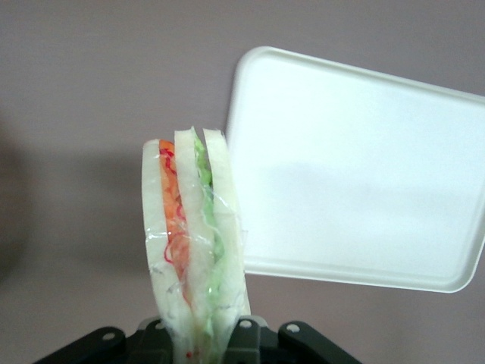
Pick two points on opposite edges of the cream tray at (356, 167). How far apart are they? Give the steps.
Actual size ≈ 27.5 cm
Opposite edges: (346, 282), (367, 70)
Size in the image = √((367 − 346)² + (282 − 70)²) = 213 px
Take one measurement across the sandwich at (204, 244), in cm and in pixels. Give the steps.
Actual size ≈ 3.9 cm
Opposite edges: (146, 252), (242, 240)
Size in the image = √((242 − 146)² + (252 − 240)²) = 97 px
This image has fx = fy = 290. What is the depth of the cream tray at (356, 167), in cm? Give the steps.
Depth = focal length × actual size ÷ size in the image = 290 × 27.5 ÷ 213 = 37.4 cm
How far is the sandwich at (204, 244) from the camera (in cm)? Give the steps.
Depth = focal length × actual size ÷ size in the image = 290 × 3.9 ÷ 97 = 11.7 cm
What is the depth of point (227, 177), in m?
0.136
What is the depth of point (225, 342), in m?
0.103
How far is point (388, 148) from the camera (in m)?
0.373
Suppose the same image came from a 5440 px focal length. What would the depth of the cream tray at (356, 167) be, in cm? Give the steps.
Depth = focal length × actual size ÷ size in the image = 5440 × 27.5 ÷ 213 = 702.3 cm
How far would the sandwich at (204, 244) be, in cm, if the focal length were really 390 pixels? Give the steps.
Depth = focal length × actual size ÷ size in the image = 390 × 3.9 ÷ 97 = 15.7 cm
